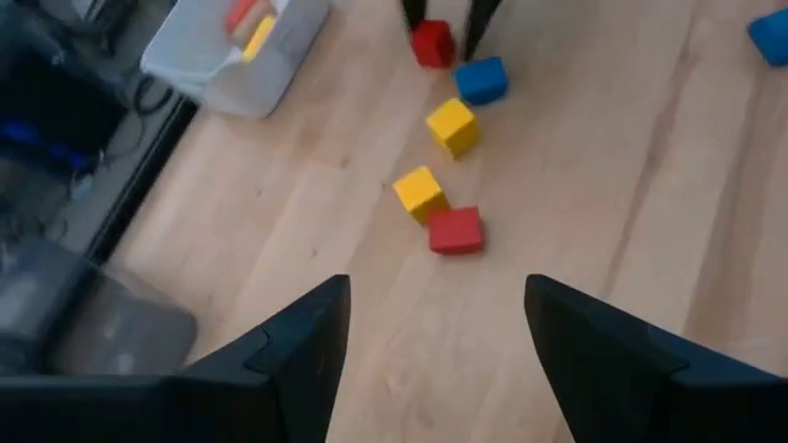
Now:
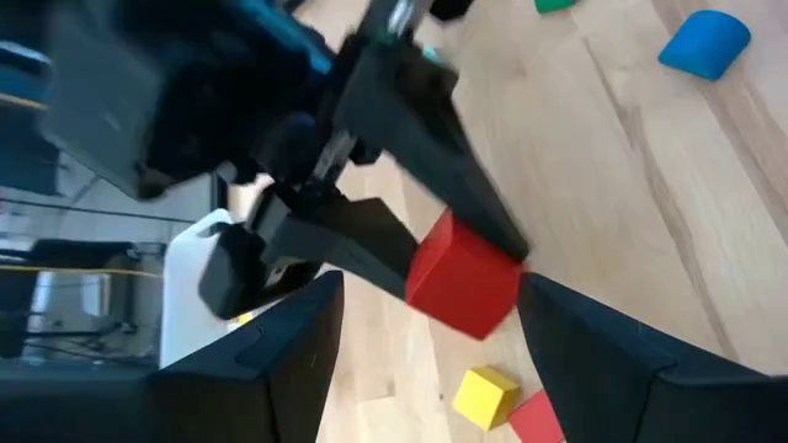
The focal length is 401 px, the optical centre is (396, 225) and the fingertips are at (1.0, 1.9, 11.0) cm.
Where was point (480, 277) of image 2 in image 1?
out of view
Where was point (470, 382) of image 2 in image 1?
[420, 175]
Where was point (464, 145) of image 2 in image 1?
out of view
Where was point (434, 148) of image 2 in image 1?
out of view
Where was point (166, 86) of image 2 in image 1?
out of view
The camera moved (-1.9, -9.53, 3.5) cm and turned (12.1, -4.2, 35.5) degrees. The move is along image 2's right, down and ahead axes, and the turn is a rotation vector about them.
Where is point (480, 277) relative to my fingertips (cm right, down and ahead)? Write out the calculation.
Same point in image 1: out of view, so can't triangulate
Depth by eye ≈ 12.3 cm
Right of the camera = (x - centre x) × depth / focal length = (480 - 396) × 12.3 / 401 = 2.6 cm
Down from the camera = (y - centre y) × depth / focal length = (277 - 225) × 12.3 / 401 = 1.6 cm
Offset = (right, down, depth) - fingertips = (2.6, 1.6, 12.3) - (1.0, 1.9, 11.0) = (1.6, -0.3, 1.3) cm
Between the fingers? maybe
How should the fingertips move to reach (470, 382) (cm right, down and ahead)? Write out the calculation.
Same point in image 1: (420, 175)
Lens distortion: small
With the camera's turn undone = (420, 175) rotated by (-12.1, 4.2, -35.5) degrees = (440, 241)
Disparity in y = 241 - 382 = -141 px
Pixels from centre = 241 - 225 = 16 px
Depth = (focal length × move down - pixels from centre × move ahead) / disparity = (401 × (-9.53) - 16 × 3.5) / (-141) = (-3821.53 - 56) / (-141) = -3877.53 / (-141) = 27.5 cm
Right of the camera = (x - centre x) × depth / focal length = (470 - 396) × 27.5 / 401 = 5.1 cm
Down from the camera = (y - centre y) × depth / focal length = (382 - 225) × 27.5 / 401 = 10.8 cm
Offset = (right, down, depth) - fingertips = (5.1, 10.8, 27.5) - (1.0, 1.9, 11.0) = (4.1, 8.9, 16.5) cm
Between the fingers? no
